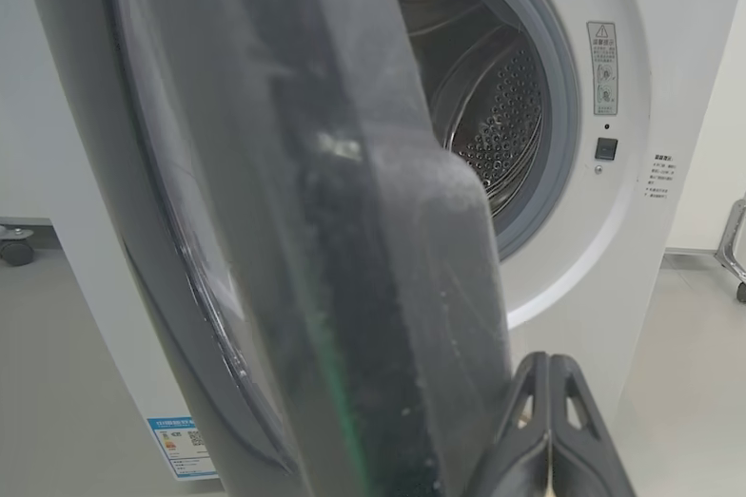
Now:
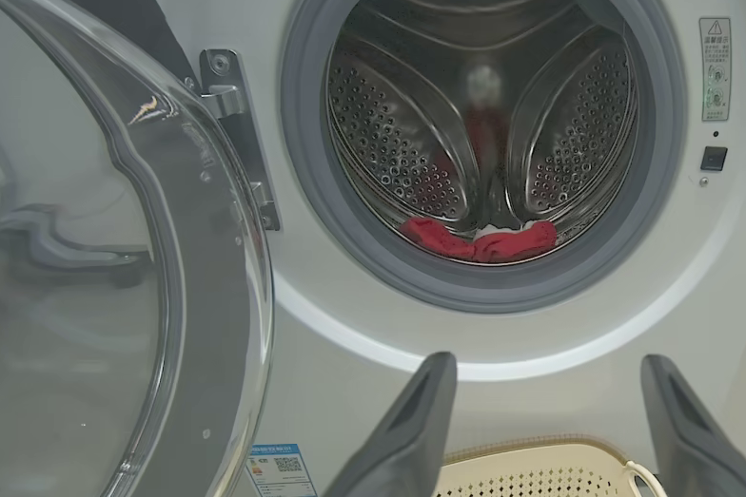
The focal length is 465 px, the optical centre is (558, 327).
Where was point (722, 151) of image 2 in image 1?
[613, 142]
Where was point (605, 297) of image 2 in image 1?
[513, 275]
